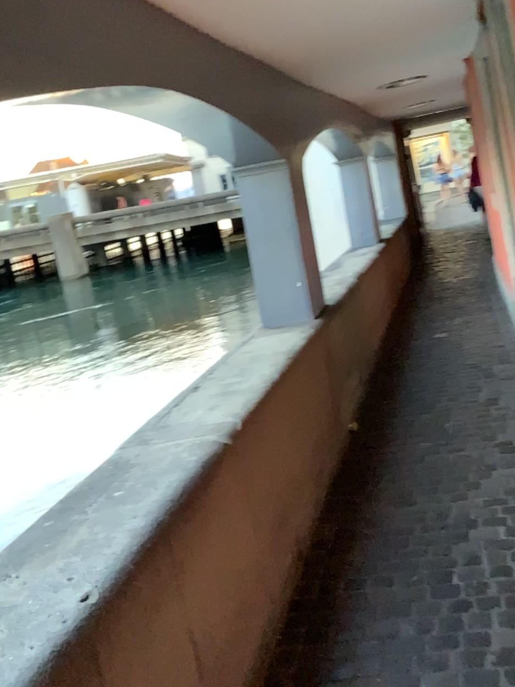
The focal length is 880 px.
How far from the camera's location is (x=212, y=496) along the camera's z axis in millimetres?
2457

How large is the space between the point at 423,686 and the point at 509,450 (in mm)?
1780

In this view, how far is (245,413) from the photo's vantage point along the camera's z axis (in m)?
3.01

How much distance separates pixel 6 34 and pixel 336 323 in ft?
10.5

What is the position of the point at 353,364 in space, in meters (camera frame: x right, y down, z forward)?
(0.54, 0.12, 4.93)

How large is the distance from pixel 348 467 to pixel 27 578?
7.98ft

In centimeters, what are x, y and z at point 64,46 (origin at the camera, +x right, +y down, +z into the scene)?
(-44, -68, 200)

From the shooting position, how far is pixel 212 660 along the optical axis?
228 centimetres

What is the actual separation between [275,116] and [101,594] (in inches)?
112

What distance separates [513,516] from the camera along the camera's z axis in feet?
10.8

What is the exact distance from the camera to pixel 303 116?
188 inches

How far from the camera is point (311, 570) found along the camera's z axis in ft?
10.5

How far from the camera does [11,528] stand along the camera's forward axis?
2.21 m

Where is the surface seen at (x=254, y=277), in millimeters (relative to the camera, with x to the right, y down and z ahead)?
(-17, -350, 4670)

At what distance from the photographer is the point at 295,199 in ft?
15.1

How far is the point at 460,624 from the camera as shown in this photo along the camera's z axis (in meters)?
2.64

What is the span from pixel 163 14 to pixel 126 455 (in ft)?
4.52
